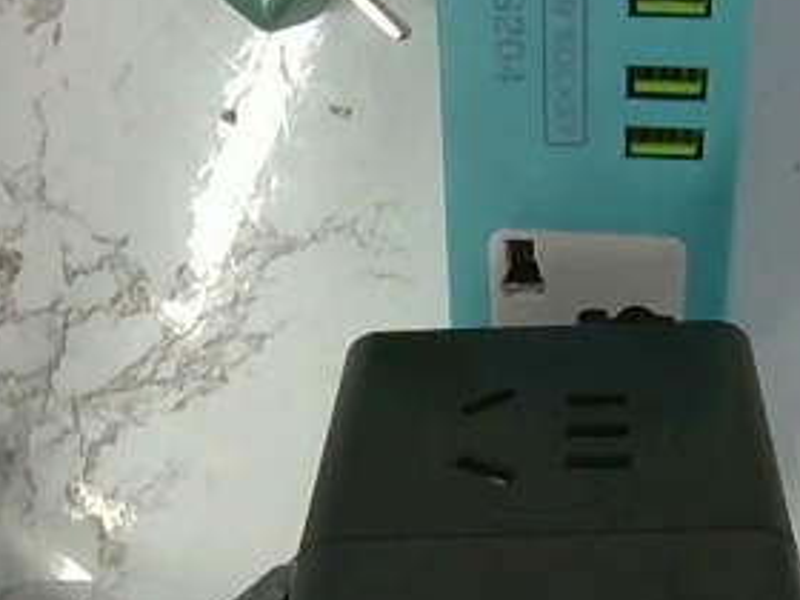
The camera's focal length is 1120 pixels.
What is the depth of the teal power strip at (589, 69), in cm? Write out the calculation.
True size ~ 4.8 cm
Opposite edges: (441, 74), (746, 64)
Size in pixels = sqrt((746 - 441)**2 + (74 - 64)**2) = 305 px
Distance from the camera = focal length * true size / size in pixels = 1120 * 4.8 / 305 = 17.6 cm
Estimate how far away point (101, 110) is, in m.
0.220
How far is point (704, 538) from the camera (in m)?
0.126
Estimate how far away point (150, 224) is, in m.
0.230
